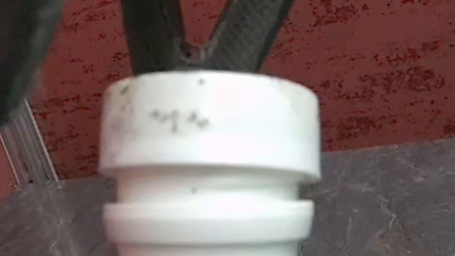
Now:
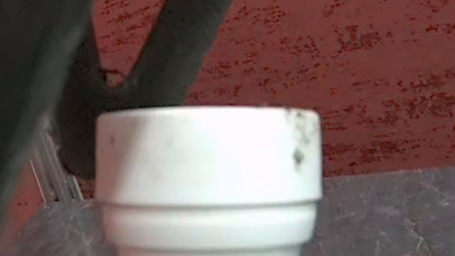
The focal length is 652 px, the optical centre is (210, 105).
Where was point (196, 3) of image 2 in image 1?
moved
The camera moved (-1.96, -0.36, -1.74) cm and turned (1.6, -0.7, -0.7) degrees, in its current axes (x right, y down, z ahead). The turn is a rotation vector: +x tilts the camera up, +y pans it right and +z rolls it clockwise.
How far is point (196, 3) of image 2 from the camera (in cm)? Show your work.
Match in image 1: it moved, so can't triangulate
Depth ≈ 10.7 cm
